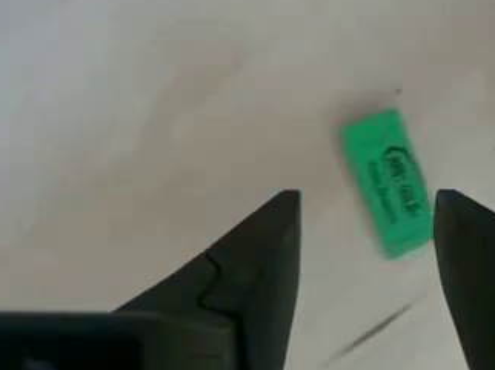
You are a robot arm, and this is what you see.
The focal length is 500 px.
> What's the minimum gripper opening that fits around the green eraser? Tell me briefly.
Maybe 2.1 centimeters.
> Compute the real length of the green eraser. Tell me briefly.
Roughly 4.8 centimeters.
> How far off is the green eraser from whoever took this picture? Tell me briefly.
Approximately 16.0 centimeters.
